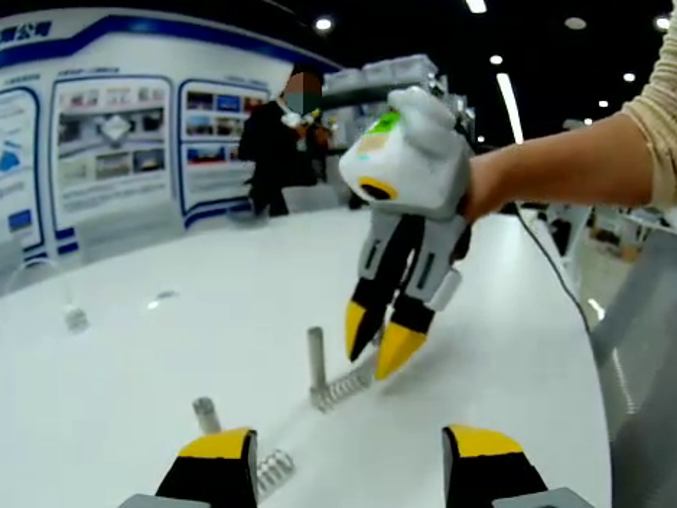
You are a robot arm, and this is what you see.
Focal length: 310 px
what depth is the surface at (249, 44) at
A. 230 centimetres B. 496 centimetres
Answer: A
Measure how much further back the surface at (84, 228) is relative to the surface at (103, 323).
A. 89 centimetres B. 19 centimetres C. 41 centimetres
Answer: C
Tell me if the surface at (186, 373) is beyond 40 centimetres from the camera.
A. No B. Yes
Answer: A
What's the depth of the surface at (204, 116) in this frame?
A. 215 centimetres B. 360 centimetres
Answer: A
What's the z-distance of the surface at (468, 386) from the camera?
A. 51 centimetres B. 15 centimetres C. 34 centimetres D. 23 centimetres
Answer: D
The surface at (210, 108) — depth?
A. 46 centimetres B. 101 centimetres C. 217 centimetres
Answer: C
